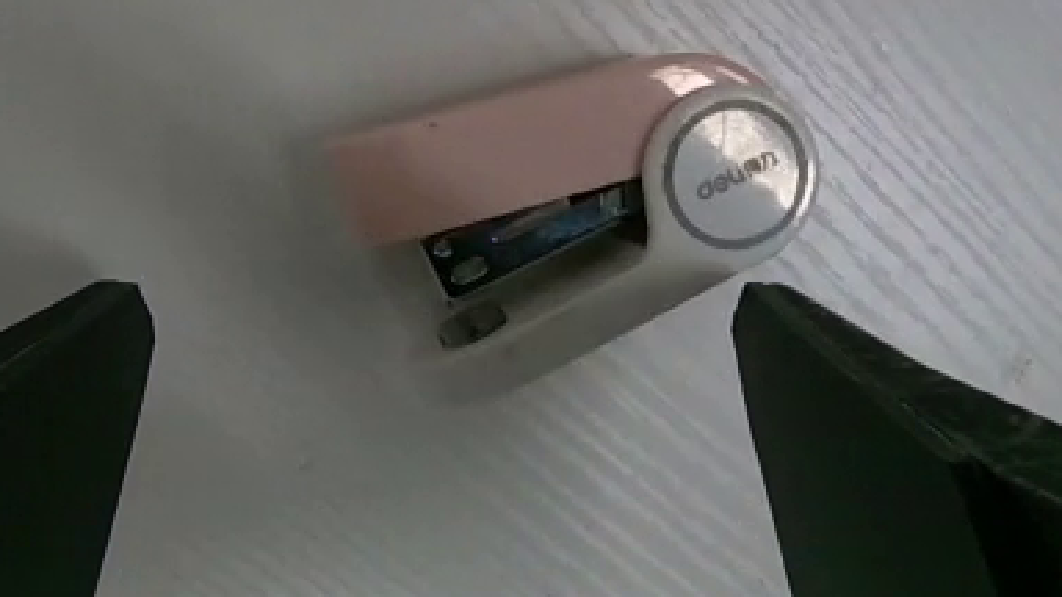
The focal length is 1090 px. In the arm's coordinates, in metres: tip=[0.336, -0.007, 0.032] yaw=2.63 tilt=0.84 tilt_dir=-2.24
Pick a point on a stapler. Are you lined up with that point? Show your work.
Stapler: at (543, 214)
Going straight down, the gripper lands at: (433, 299)
Offset right in the image ~ 0.015 m
Offset up in the image ~ 0.013 m
Image right, in the arm's axes = (cos(yaw), sin(yaw)) = (cos(2.63), sin(2.63)) = (-0.872, 0.490)
Image up, in the arm's axes = (-sin(yaw), cos(yaw)) = (-0.490, -0.872)
Move = offset right * image right + offset up * image up = 0.015 * (-0.872, 0.490) + 0.013 * (-0.490, -0.872) = (-0.019, -0.004) m
Goal = tip + move = (0.336, -0.007) + (-0.019, -0.004) = (0.317, -0.011) m
Length of the move = sqrt((-0.019)**2 + (-0.004)**2) = 0.019 m
Lined up (within 0.02 m)? 0.019 < 0.02, so yes
